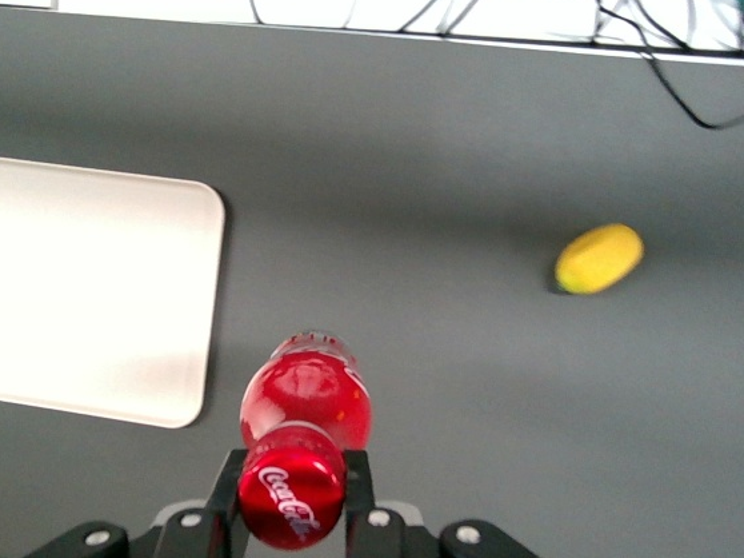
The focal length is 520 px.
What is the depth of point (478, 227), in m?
0.540
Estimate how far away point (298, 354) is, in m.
0.187
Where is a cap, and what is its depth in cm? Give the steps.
Position in the image: (295, 471)
Edge pixels: (292, 422), (292, 549)
Apparent span = 549 - 422 = 127 px
Physical span ≈ 3.0 cm
Distance = focal length * physical span / apparent span = 520 * 3.0 / 127 = 12.3 cm
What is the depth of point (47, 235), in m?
0.563
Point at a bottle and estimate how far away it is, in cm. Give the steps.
Position in the image: (307, 402)
Edge pixels: (244, 439), (366, 441)
Apparent span = sqrt((366 - 244)^2 + (441 - 439)^2) = 122 px
Physical span ≈ 4.2 cm
Distance = focal length * physical span / apparent span = 520 * 4.2 / 122 = 17.9 cm
